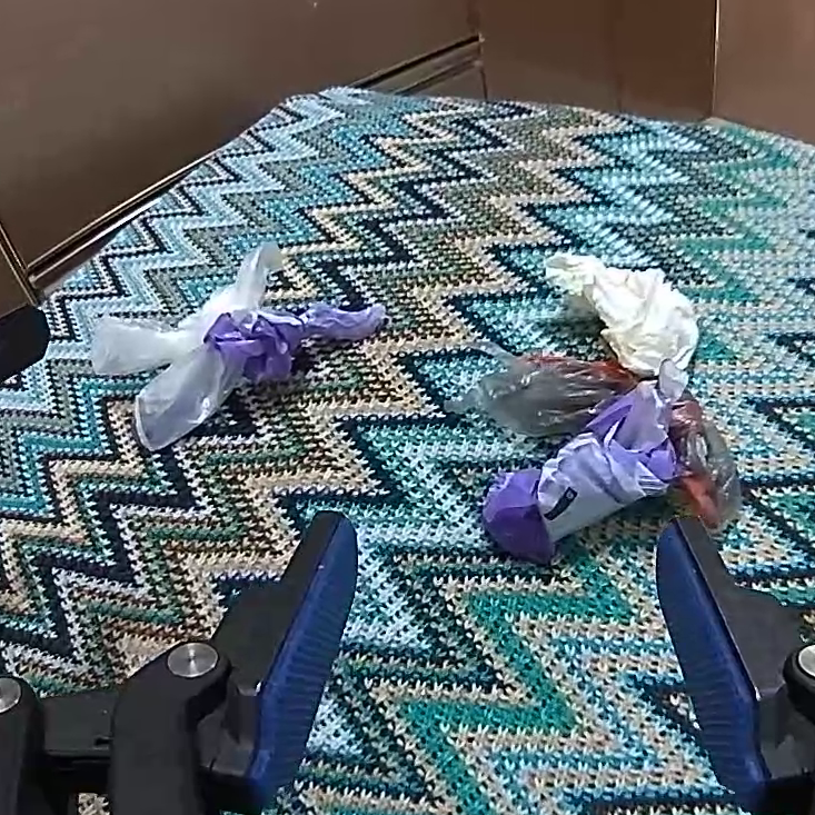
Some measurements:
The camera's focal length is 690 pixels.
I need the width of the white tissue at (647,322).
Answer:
3.4cm.
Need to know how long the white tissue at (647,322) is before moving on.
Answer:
6.6cm.
